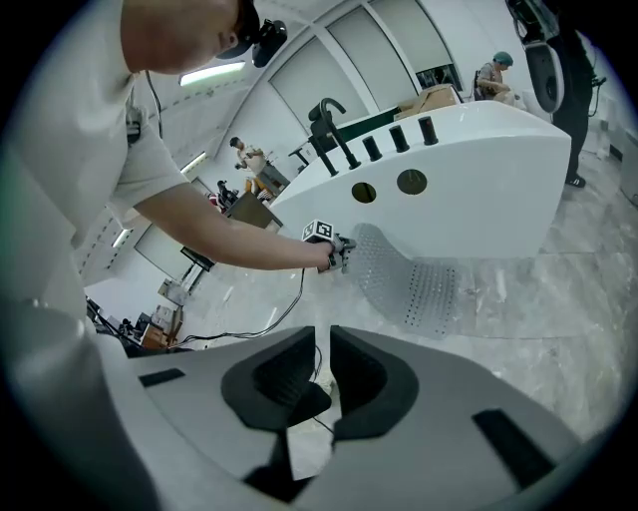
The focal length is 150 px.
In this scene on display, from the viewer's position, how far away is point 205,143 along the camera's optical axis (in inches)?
120.63

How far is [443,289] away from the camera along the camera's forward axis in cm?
57.2

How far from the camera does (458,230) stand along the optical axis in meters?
0.501

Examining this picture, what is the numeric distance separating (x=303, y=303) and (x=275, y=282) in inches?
19.19

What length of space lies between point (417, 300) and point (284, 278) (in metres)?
1.073

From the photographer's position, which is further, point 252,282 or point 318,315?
point 252,282

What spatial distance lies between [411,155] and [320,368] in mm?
966

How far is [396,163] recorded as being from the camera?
436mm

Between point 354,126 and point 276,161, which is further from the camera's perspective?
point 276,161

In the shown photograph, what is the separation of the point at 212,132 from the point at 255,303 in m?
5.073

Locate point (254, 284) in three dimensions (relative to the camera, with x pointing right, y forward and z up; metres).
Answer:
(-0.761, 1.598, -0.342)

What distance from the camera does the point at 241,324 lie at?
50.10 inches

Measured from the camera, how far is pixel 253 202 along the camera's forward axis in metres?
1.898

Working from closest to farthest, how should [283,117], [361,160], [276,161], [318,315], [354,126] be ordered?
[361,160]
[318,315]
[354,126]
[283,117]
[276,161]

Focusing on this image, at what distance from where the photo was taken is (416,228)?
0.612m

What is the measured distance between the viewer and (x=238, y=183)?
529.7 cm

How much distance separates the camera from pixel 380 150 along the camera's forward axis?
0.516 metres

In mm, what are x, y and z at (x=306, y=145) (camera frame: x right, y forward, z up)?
(-366, 3041, 2531)

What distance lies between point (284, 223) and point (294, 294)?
21.66 inches

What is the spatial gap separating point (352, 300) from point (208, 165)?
6837mm

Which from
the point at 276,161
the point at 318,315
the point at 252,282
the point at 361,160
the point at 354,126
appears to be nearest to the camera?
the point at 361,160

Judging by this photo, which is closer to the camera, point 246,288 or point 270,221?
point 246,288

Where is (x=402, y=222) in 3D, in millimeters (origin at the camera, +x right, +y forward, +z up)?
(359, 626, 146)
